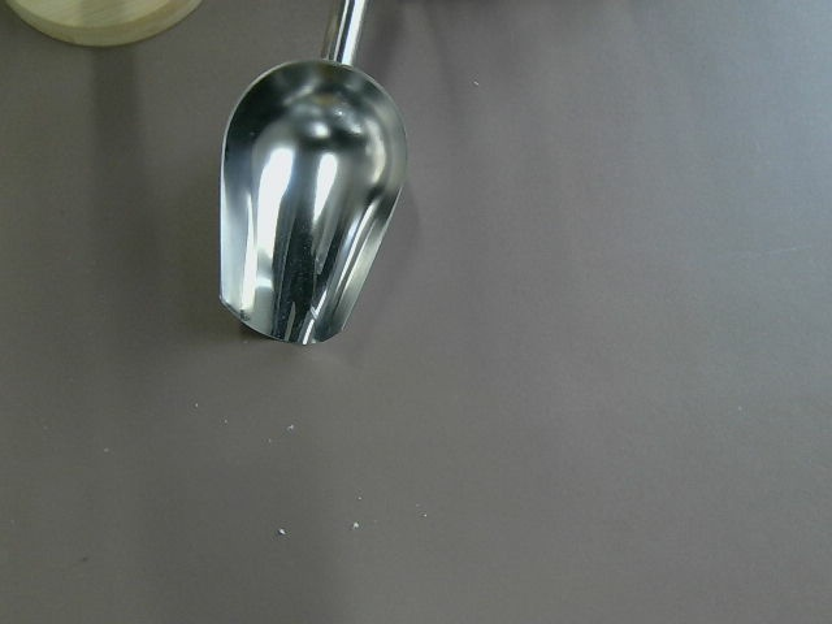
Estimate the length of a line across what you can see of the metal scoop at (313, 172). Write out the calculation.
Actual size ≈ 15.0 cm
Edge pixels: (309, 342), (316, 60)
Apparent size = √((316 − 309)² + (342 − 60)²) = 282 px
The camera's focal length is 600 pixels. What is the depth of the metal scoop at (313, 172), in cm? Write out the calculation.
Distance = focal length × actual size / apparent size = 600 × 15.0 / 282 = 31.9 cm
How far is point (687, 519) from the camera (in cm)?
32.7
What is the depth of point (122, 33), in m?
0.359
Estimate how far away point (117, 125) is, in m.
0.357
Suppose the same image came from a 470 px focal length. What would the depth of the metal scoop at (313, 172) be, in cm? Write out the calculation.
Distance = focal length × actual size / apparent size = 470 × 15.0 / 282 = 25.0 cm
